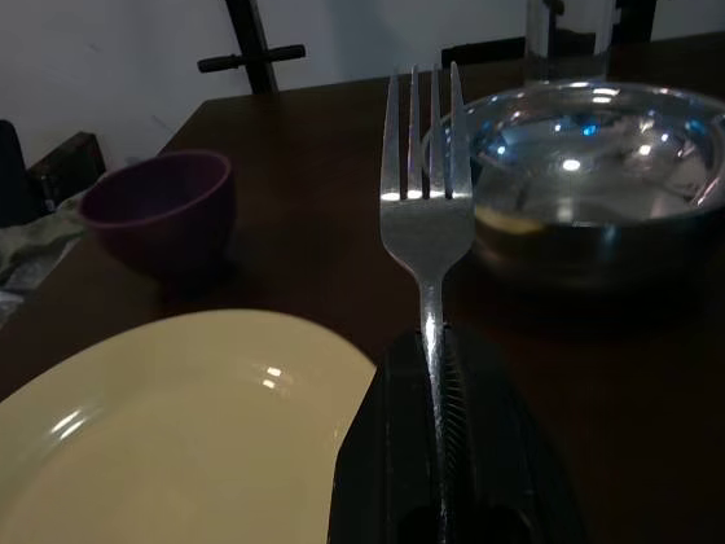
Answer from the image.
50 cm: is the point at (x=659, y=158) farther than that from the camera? no
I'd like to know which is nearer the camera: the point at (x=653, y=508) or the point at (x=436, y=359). point at (x=436, y=359)
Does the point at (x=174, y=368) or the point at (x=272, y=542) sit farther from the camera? point at (x=174, y=368)
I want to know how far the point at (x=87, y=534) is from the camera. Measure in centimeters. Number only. 20.4
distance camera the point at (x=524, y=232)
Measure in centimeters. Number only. 21.6
